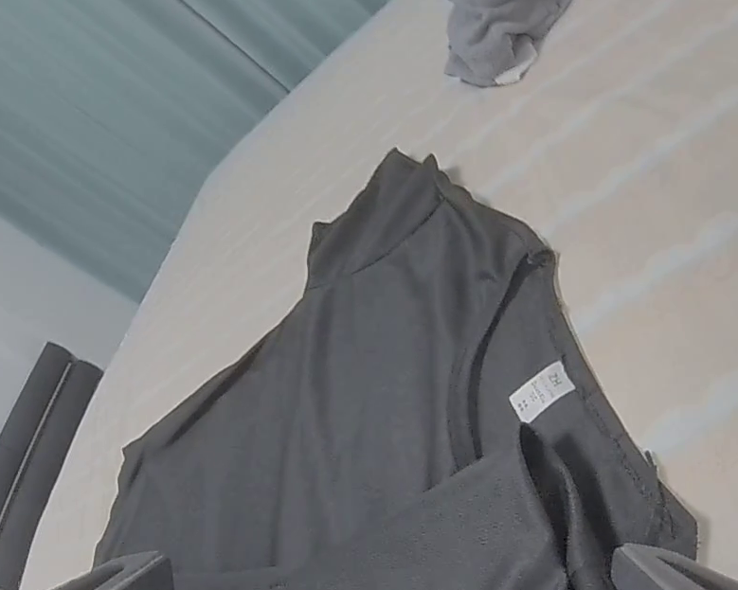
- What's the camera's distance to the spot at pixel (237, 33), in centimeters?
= 158.9
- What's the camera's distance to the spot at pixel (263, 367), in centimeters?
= 45.2
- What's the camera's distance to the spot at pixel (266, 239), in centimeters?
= 68.7
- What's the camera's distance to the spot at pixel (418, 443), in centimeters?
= 25.9
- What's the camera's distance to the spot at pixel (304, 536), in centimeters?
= 28.2
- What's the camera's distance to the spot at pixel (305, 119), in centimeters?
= 99.7
